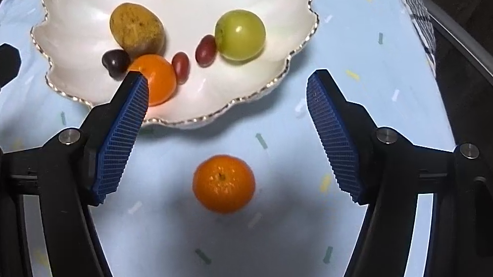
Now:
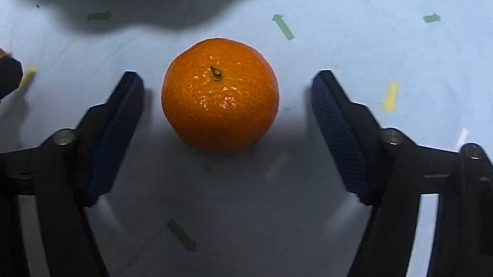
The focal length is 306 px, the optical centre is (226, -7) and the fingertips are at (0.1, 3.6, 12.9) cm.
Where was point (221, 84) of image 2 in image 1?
[224, 181]
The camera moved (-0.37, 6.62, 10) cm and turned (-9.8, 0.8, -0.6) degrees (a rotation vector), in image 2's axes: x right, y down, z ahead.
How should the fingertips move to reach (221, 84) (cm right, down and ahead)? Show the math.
Match in image 1: (224, 181)
Lens distortion: too large to triangulate
Depth ≈ 10.2 cm
Right of the camera ≈ -0.2 cm
Down from the camera ≈ 3.2 cm
Offset = (right, down, depth) - fingertips = (-0.2, 3.2, 10.2) - (0.1, 3.6, 12.9) = (-0.3, -0.4, -2.7) cm
Between the fingers? maybe
